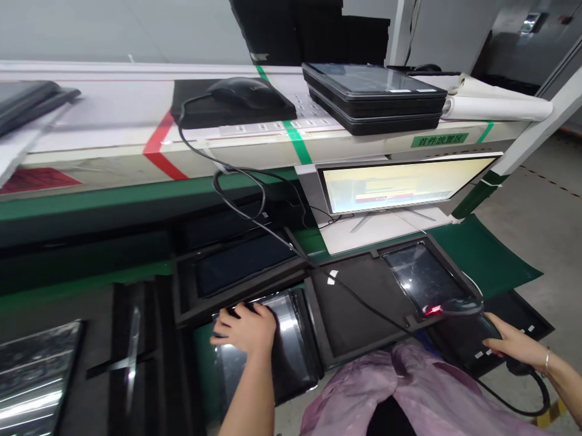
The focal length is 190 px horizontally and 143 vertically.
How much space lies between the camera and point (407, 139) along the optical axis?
276mm

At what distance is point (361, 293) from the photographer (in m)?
0.51

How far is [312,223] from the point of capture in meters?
0.71

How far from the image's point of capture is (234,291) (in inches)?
21.86

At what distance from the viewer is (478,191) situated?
415 millimetres

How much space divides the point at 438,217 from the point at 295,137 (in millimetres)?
615

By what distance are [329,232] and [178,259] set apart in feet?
1.36

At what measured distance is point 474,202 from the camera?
452 mm

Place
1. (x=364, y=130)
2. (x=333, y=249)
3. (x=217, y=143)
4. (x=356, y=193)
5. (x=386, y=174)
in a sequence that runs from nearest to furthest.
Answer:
(x=364, y=130) < (x=217, y=143) < (x=386, y=174) < (x=356, y=193) < (x=333, y=249)

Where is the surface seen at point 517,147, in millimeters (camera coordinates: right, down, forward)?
(481, -217, 273)

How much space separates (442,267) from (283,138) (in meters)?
0.58

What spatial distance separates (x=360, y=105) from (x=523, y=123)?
377 millimetres

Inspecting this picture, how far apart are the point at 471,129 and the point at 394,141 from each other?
0.542 ft

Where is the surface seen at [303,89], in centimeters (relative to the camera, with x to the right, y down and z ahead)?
(2.8, -38.5, 46.4)

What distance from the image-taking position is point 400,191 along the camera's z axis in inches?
18.98

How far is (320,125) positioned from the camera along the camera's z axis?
0.30 meters

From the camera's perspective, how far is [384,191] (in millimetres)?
481

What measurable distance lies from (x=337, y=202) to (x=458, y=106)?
1.240 feet

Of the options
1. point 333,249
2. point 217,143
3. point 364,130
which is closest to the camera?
point 364,130

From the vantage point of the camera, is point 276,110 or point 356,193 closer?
point 276,110

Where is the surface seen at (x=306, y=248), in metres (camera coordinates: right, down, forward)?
(0.049, 0.131, 0.658)

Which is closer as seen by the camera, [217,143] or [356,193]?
[217,143]
